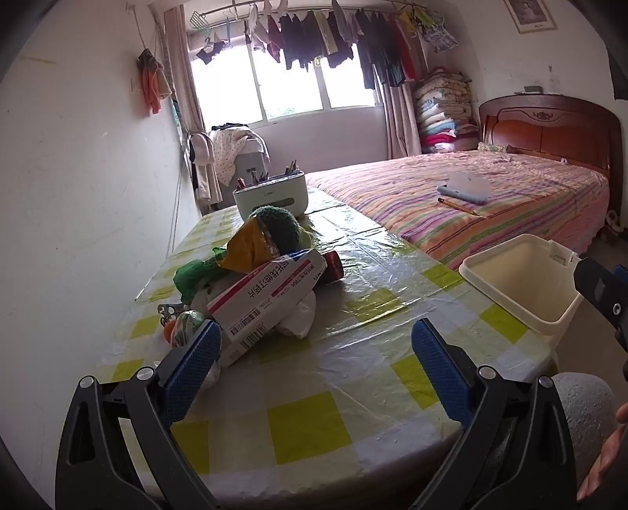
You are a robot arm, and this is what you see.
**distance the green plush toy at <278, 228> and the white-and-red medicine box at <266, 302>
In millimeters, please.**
Looks like 105 mm.

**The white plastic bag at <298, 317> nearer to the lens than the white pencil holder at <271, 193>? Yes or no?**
yes

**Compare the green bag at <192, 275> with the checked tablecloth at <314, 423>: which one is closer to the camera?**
Looks like the checked tablecloth.

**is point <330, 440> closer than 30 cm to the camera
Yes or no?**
yes

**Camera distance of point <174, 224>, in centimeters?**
That's 115.4 cm.

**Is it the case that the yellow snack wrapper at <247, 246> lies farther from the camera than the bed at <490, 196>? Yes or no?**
no

